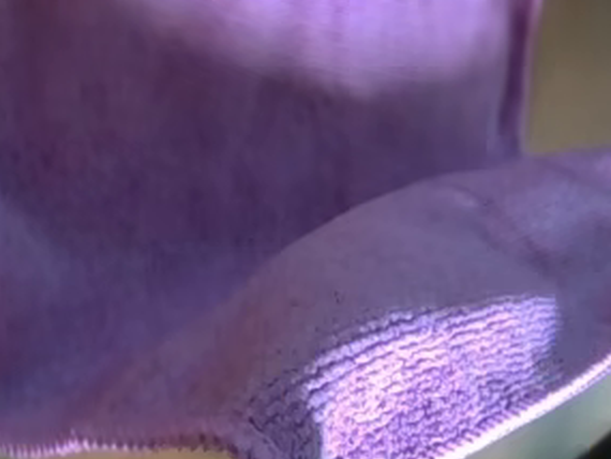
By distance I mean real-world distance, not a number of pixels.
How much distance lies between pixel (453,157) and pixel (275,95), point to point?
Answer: Roughly 4.5 inches
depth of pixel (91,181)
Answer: Roughly 7.8 inches
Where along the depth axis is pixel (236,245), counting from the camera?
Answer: Roughly 9.3 inches
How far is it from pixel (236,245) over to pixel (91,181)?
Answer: Roughly 2.3 inches
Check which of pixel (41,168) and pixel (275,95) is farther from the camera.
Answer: Pixel (275,95)
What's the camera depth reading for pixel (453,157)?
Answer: Roughly 12.8 inches
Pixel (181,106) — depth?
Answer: Roughly 8.5 inches
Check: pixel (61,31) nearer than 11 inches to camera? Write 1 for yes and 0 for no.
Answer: 1
